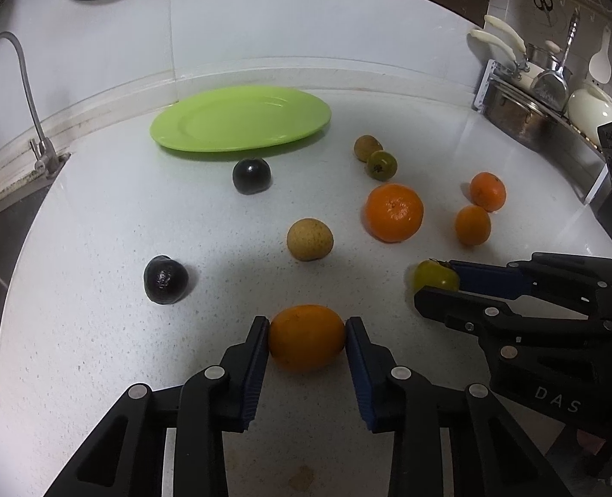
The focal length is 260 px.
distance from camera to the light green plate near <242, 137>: 10 in
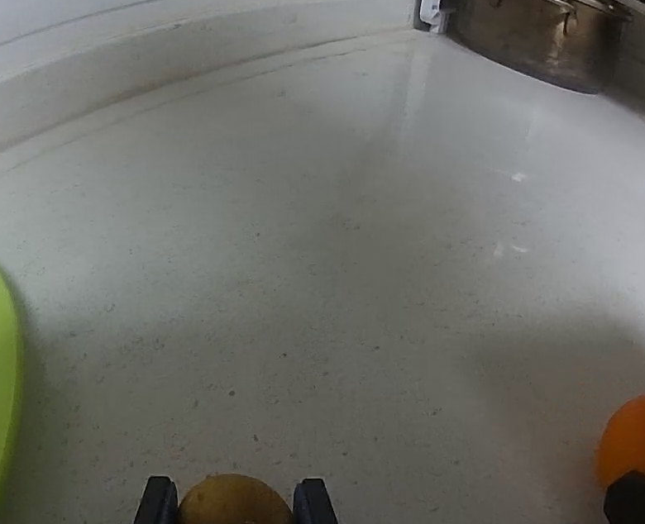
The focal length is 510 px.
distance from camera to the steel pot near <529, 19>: 17 in
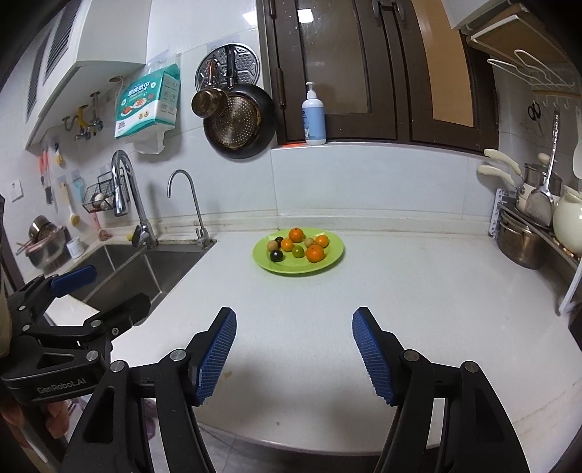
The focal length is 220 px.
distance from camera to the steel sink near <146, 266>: 28 in
